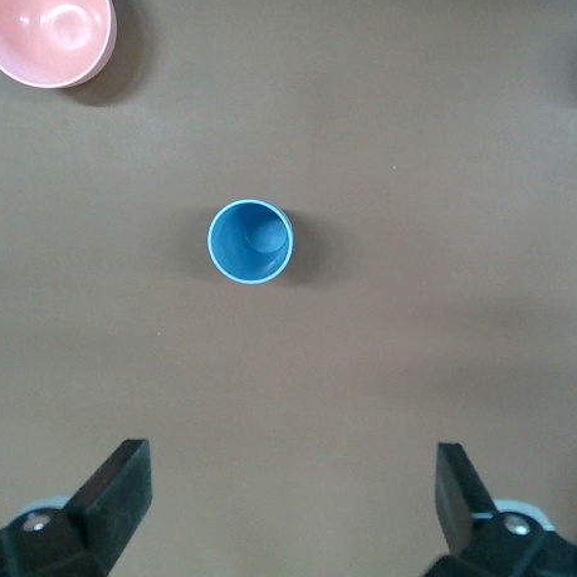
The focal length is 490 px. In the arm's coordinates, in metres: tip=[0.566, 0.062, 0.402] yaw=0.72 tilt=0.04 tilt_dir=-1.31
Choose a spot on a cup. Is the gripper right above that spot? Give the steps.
Cup: at (249, 240)
Spot straight below the gripper: (323, 275)
Error right in the picture ≈ -0.083 m
Error up in the picture ≈ 0.041 m
Picture right, in the arm's axes = (cos(yaw), sin(yaw)) = (cos(0.72), sin(0.72)) = (0.752, 0.659)
Picture up, in the arm's axes = (-sin(yaw), cos(yaw)) = (-0.659, 0.752)
Move = error right · picture right + error up · picture up = -0.083 · (0.752, 0.659) + 0.041 · (-0.659, 0.752) = (-0.089, -0.024) m
Goal = tip + move = (0.566, 0.062) + (-0.089, -0.024) = (0.477, 0.038) m
Length of the move = √((-0.089)² + (-0.024)²) = 0.092 m
Lined up (within 0.02 m)? 0.092 ≥ 0.02, so no
